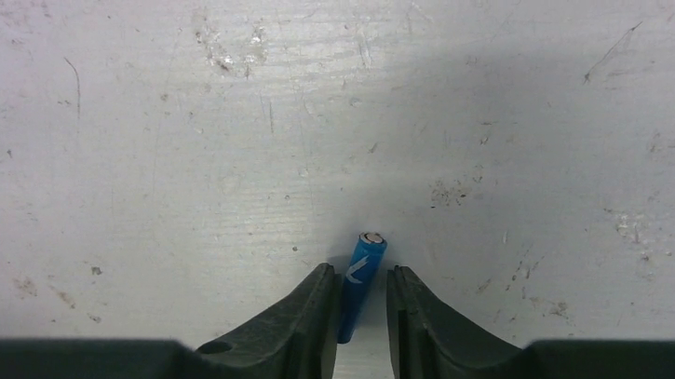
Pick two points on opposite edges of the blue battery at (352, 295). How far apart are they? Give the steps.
True size ≈ 4.1 cm
Endpoints: (338, 332), (376, 233)
Size in the image = sqrt((376 - 338)^2 + (332 - 233)^2) = 106 px
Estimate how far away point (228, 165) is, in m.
0.142
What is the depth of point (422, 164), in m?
0.138
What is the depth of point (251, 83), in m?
0.133
